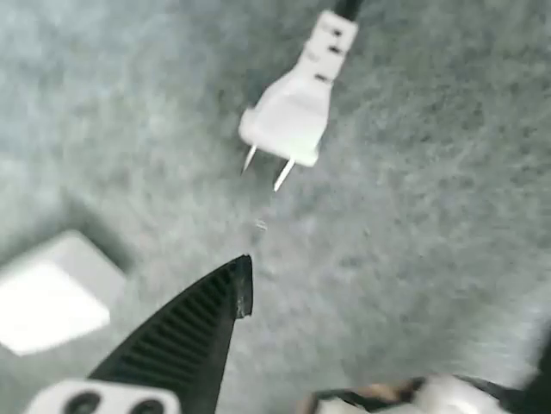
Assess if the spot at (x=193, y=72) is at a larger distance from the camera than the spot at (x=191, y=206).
no

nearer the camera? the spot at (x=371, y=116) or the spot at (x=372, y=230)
spot at (x=371, y=116)

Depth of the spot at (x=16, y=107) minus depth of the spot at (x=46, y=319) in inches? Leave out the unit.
-0.8

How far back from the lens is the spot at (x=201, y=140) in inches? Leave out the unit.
4.9

